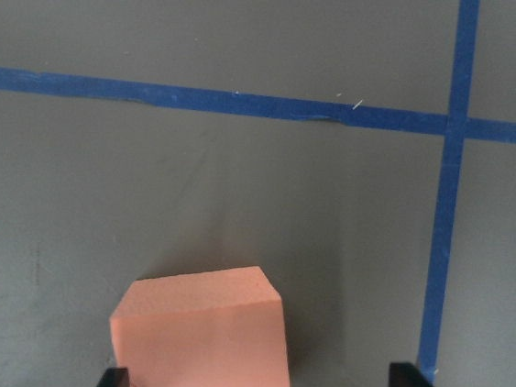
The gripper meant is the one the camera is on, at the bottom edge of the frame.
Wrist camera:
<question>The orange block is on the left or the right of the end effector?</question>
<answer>left</answer>
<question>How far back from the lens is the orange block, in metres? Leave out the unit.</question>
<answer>0.147</answer>
